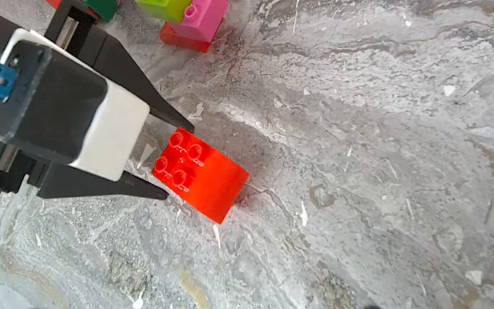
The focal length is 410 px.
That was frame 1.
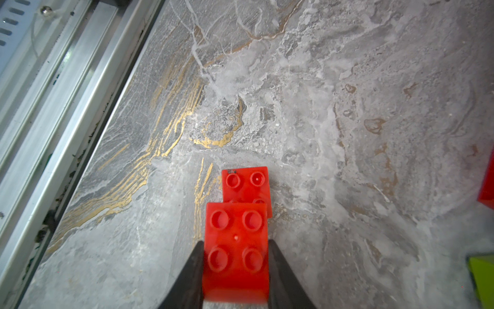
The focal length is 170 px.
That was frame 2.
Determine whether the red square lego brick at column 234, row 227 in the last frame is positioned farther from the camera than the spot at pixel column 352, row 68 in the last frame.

Nope

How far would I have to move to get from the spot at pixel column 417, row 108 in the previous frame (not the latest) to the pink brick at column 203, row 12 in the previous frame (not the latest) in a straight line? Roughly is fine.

About 15 cm

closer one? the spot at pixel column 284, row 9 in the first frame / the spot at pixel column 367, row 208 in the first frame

The spot at pixel column 367, row 208 in the first frame

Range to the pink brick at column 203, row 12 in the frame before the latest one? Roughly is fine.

About 27 cm

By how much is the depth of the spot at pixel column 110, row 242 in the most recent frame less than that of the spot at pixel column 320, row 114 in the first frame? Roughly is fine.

12 cm

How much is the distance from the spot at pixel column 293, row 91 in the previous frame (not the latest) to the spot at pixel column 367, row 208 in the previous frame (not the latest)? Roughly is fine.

About 8 cm

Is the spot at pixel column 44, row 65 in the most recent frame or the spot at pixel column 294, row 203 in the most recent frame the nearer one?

The spot at pixel column 294, row 203 in the most recent frame

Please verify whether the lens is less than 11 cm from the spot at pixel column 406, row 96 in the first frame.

Nope

